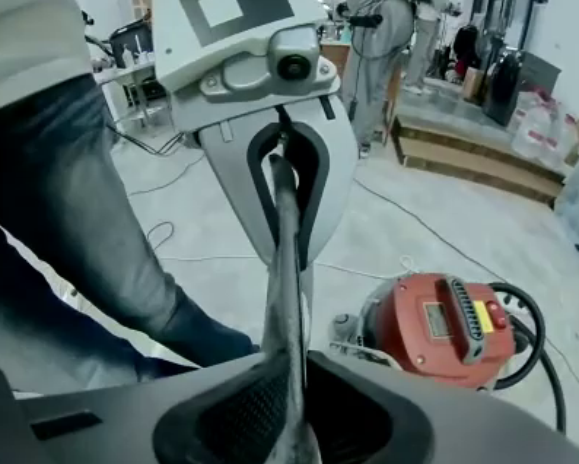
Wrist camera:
is pixel 193,54 behind the red vacuum cleaner at 448,329 depth-wise
True or false?
False
What's farther from the viewpoint: pixel 495,197 or pixel 285,45?
pixel 495,197
Out of pixel 234,247 and pixel 463,153, which is closer in?
pixel 234,247
